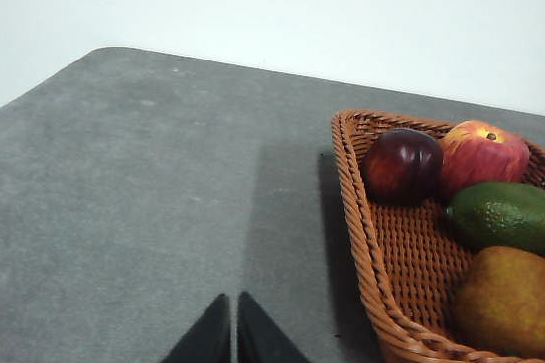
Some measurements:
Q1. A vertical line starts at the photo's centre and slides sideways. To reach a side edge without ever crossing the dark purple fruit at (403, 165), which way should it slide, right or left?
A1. Left

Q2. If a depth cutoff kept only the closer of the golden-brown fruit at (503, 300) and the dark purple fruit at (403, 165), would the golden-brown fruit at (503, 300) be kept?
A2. Yes

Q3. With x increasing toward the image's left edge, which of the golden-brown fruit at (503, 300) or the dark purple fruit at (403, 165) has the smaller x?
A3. The golden-brown fruit

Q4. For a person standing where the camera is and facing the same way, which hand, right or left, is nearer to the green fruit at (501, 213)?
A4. Right

